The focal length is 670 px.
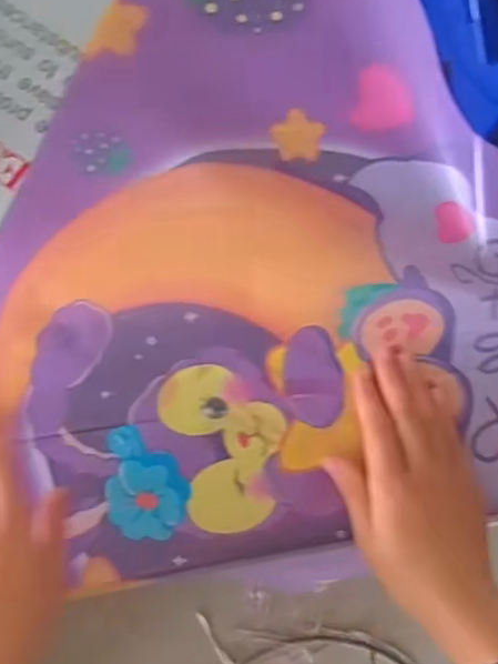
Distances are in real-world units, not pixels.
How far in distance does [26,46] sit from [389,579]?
425 mm

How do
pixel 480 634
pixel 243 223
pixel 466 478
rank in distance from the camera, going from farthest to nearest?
1. pixel 243 223
2. pixel 466 478
3. pixel 480 634

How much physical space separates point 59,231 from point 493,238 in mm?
289

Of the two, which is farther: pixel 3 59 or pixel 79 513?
pixel 3 59

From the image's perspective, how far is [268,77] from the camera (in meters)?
0.49

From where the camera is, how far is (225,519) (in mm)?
419

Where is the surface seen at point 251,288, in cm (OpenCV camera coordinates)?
(0.1, -2.7, 44.5)

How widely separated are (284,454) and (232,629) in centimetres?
51.8

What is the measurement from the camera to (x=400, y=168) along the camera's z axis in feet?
1.54

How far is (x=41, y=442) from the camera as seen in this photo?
42.2 cm

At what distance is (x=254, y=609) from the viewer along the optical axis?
2.773 ft

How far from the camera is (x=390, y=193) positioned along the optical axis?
469mm

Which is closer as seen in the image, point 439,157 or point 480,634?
point 480,634

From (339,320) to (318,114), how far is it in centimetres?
14.8

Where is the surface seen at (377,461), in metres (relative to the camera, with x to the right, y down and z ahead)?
(0.079, 0.080, 0.404)

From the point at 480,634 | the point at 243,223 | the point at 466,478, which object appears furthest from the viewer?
the point at 243,223

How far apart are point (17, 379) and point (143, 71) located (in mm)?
229

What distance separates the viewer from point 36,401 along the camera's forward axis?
42.7 centimetres

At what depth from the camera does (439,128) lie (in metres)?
0.46

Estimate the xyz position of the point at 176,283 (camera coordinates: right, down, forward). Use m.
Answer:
(-0.048, -0.030, 0.446)

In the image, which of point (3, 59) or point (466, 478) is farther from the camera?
point (3, 59)

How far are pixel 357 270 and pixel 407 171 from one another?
83 mm

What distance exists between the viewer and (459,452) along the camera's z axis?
1.375 ft
